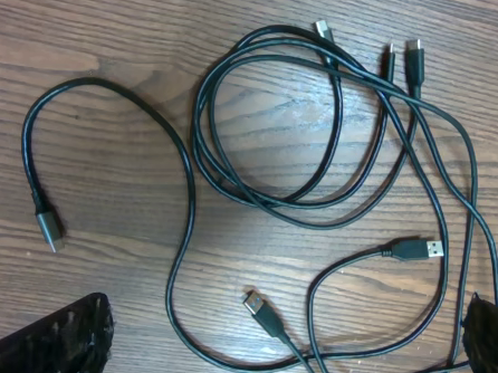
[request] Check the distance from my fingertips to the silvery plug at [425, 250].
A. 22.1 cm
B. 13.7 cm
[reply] A. 22.1 cm
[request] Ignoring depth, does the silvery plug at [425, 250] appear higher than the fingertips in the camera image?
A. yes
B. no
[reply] A. yes
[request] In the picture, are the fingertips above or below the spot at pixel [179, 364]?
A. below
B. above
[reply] B. above
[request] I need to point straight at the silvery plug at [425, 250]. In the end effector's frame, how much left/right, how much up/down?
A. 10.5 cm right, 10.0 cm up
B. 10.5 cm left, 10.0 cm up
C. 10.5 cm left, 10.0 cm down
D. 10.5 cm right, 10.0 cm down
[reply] D. 10.5 cm right, 10.0 cm down
